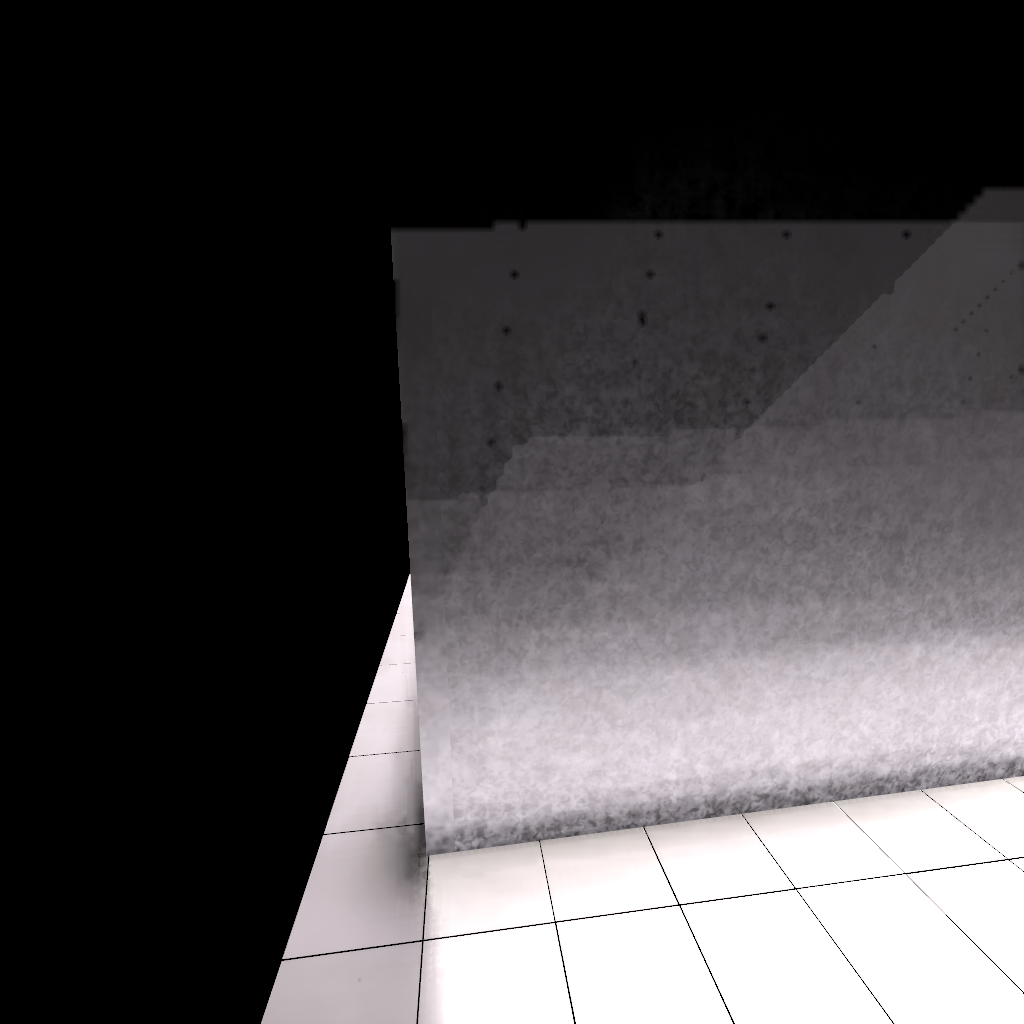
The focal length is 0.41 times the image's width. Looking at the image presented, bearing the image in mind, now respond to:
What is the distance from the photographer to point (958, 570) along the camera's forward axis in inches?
64.91

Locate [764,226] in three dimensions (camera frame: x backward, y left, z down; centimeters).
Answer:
(-131.6, -74.8, -84.6)

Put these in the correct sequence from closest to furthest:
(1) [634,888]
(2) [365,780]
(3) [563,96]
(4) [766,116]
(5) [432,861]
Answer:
1. (3) [563,96]
2. (4) [766,116]
3. (1) [634,888]
4. (5) [432,861]
5. (2) [365,780]

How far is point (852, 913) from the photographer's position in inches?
54.23

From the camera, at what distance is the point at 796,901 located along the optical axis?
1414 millimetres

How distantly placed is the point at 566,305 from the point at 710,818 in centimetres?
192.7

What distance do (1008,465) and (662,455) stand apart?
131.2cm

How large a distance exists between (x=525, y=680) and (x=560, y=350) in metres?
1.064

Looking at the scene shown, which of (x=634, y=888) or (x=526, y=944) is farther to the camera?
(x=634, y=888)

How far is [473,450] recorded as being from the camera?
1327 millimetres

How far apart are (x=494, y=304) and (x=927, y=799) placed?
2507mm

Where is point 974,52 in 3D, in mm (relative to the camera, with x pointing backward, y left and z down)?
(-1301, -1354, -1346)

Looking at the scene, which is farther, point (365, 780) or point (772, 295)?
point (365, 780)

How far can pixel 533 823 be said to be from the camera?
1611 millimetres

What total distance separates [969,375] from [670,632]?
132.9 centimetres

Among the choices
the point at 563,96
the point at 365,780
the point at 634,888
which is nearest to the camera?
the point at 563,96

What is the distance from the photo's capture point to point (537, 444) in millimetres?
1350

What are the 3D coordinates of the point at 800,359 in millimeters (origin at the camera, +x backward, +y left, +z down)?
(-1410, -915, -484)

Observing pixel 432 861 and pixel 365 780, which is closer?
pixel 432 861

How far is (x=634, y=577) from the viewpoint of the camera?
147.8 centimetres

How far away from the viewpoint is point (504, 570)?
4.633ft

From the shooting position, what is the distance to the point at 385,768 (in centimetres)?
198.0

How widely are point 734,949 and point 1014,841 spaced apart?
1217mm
